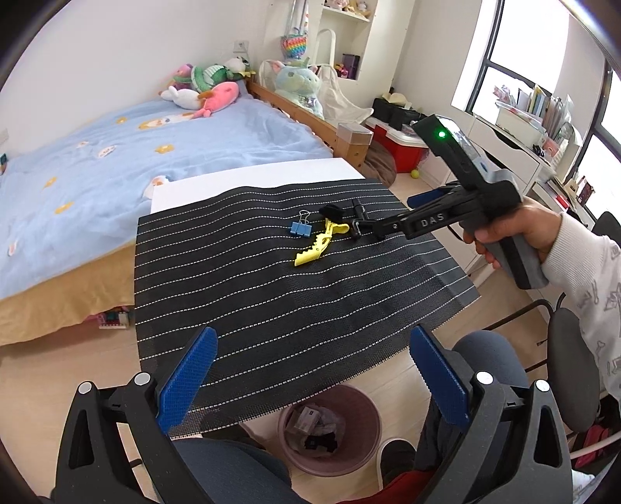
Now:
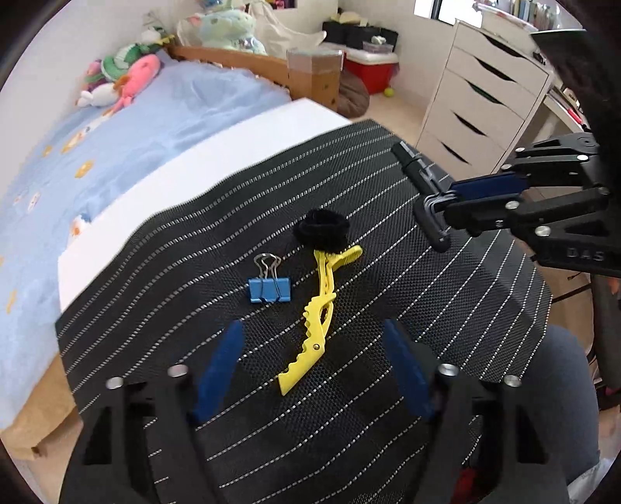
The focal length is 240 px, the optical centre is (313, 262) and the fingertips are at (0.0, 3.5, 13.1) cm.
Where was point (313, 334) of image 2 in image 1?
[316, 245]
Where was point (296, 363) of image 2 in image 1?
[306, 252]
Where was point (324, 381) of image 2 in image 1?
[317, 271]
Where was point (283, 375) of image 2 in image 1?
[299, 254]
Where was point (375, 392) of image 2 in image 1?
[345, 284]
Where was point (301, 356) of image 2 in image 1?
[309, 250]
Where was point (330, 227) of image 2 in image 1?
[335, 210]
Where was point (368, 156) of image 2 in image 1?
[367, 196]
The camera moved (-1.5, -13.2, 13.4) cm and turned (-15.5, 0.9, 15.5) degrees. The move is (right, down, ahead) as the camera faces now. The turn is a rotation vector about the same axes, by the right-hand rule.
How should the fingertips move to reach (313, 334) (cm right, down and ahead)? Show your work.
Match in image 1: (316, 245)
Lens distortion: small
Without the rotation = (316, 245) rotated by (15.5, -0.9, -15.5) degrees = (298, 178)
Parallax in y = 178 − 334 = -156 px
Pixels from centre = 178 − 262 = -84 px
Depth = (focal length × move down − pixels from centre × move ahead) / parallax = (240 × (-13.2) − (-84) × 13.4) / (-156) = (-3168 − (-1125.6)) / (-156) = -2042.4 / (-156) = 13.1 cm
Right of the camera = (x − centre x) × depth / focal length = (313 − 313) × 13.1 / 240 = 0.0 cm
Down from the camera = (y − centre y) × depth / focal length = (334 − 262) × 13.1 / 240 = 3.9 cm
From the fingertips = (right, down, depth) − fingertips = (0.0, 3.9, 13.1) − (0.0, 3.5, 13.1) = (0.0, 0.4, 0.0) cm
Between the fingers? yes
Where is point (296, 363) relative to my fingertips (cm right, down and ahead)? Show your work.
Match in image 1: (306, 252)
Lens distortion: small
Without the rotation = (306, 252) rotated by (15.5, -0.9, -15.5) degrees = (290, 188)
Parallax in y = 188 − 363 = -175 px
Pixels from centre = 188 − 262 = -74 px
Depth = (focal length × move down − pixels from centre × move ahead) / parallax = (240 × (-13.2) − (-74) × 13.4) / (-175) = (-3168 − (-991.6)) / (-175) = -2176.4 / (-175) = 12.4 cm
Right of the camera ≈ -1.0 cm
Down from the camera ≈ 5.6 cm
From the fingertips = (right, down, depth) − fingertips = (-1.0, 5.6, 12.4) − (0.0, 3.5, 13.1) = (-1.0, 2.1, -0.7) cm
Between the fingers? no
